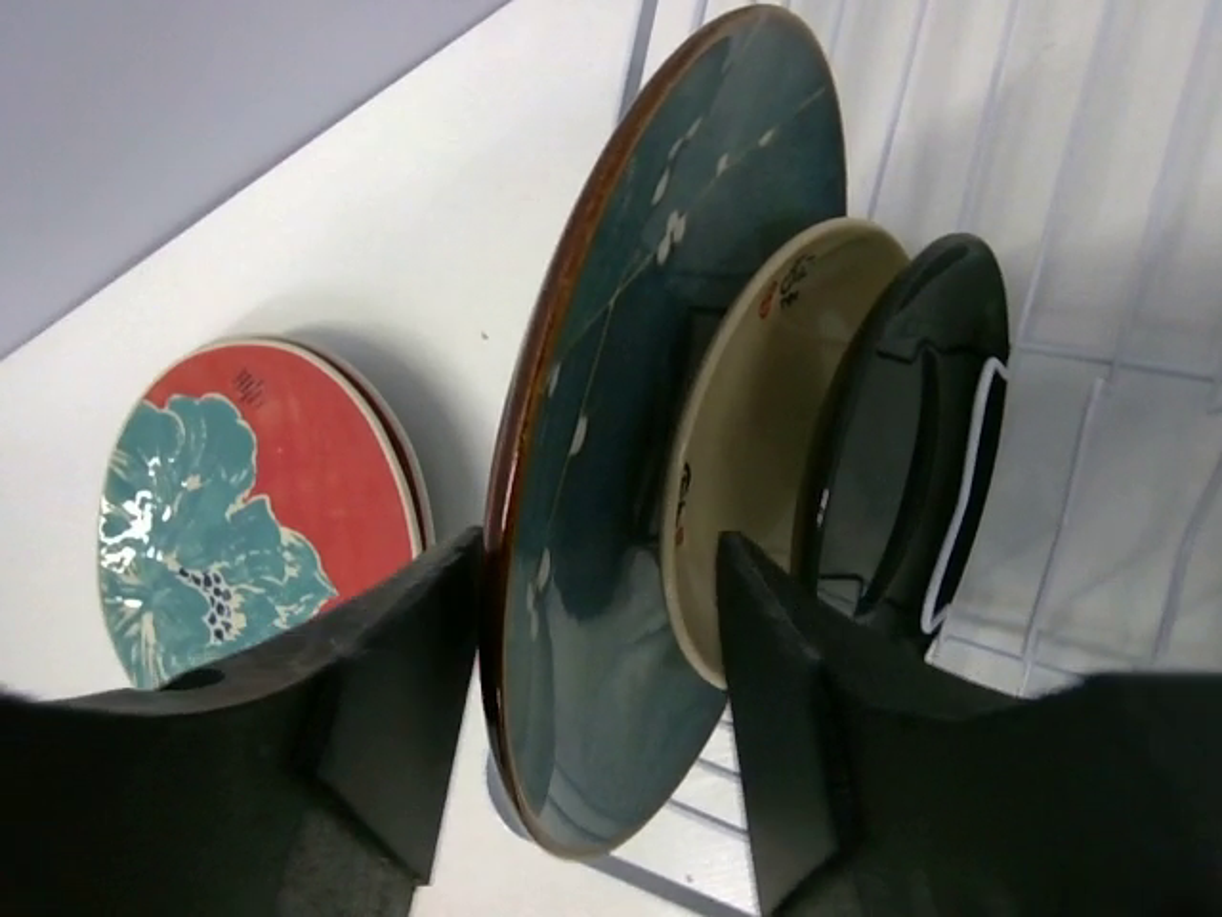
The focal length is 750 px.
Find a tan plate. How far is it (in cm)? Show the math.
Position in the image: (770, 363)
Edges: (676, 636), (841, 219)
Span in pixels = √((841 − 676)² + (636 − 219)²) = 448 px
True span ≈ 12.0 cm
Distance = focal length × true span ÷ span in pixels = 750 × 12.0 ÷ 448 = 20.1 cm
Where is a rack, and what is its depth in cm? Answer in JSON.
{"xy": [1051, 128], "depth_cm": 27.9}
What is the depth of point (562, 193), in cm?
35.3
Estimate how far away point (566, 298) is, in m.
0.12
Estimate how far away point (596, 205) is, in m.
0.12
